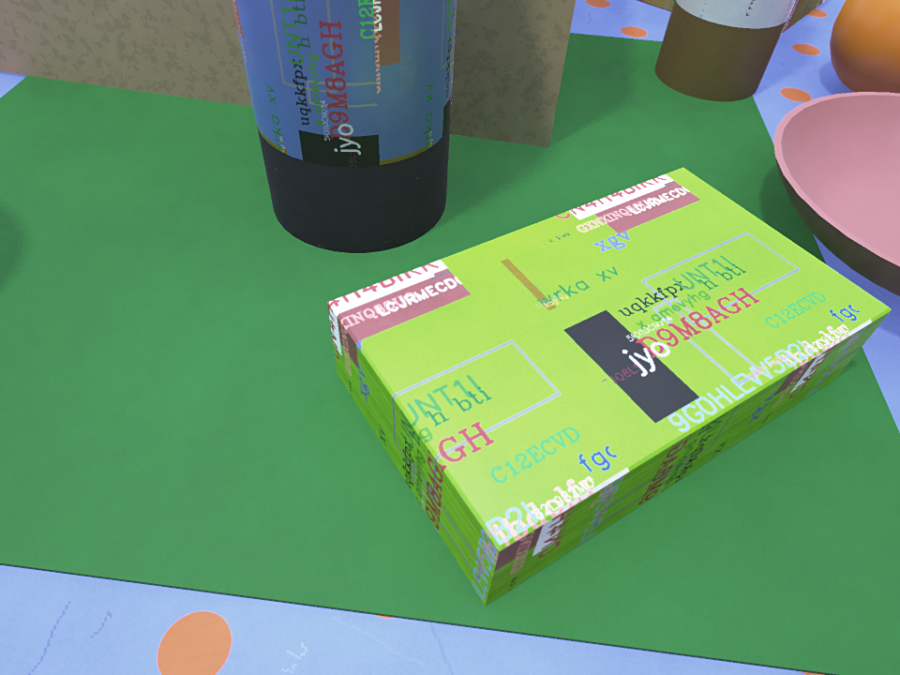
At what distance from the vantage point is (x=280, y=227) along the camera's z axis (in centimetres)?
26.2

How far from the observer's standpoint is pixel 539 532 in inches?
5.69

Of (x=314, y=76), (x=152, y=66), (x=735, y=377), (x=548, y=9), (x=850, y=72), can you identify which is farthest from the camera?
(x=850, y=72)

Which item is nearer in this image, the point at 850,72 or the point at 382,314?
the point at 382,314

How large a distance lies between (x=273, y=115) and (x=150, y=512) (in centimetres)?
13.5

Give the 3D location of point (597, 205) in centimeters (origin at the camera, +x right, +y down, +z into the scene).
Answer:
(5.2, -4.7, 22.3)

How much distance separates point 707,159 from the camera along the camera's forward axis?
313 mm

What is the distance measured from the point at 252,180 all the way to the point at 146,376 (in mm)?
113

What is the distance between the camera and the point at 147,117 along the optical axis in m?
0.315

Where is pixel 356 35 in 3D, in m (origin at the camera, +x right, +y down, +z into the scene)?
(-0.028, -0.092, 0.190)

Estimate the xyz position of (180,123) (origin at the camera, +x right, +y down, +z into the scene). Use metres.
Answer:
(-0.134, -0.106, 0.313)

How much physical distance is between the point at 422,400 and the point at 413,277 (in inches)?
1.83

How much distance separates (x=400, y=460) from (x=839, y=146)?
26.1cm

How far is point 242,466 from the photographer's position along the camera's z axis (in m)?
0.187

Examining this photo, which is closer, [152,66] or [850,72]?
[152,66]

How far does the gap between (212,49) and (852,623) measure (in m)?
0.341

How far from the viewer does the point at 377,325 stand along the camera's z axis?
7.06 inches

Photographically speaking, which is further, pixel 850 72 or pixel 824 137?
pixel 850 72

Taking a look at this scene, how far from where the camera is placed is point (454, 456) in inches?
5.98

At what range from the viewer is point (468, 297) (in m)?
0.189

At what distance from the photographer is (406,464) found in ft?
0.583

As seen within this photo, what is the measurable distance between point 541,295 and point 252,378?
0.099m

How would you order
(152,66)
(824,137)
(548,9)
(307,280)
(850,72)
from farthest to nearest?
(850,72) → (152,66) → (824,137) → (548,9) → (307,280)
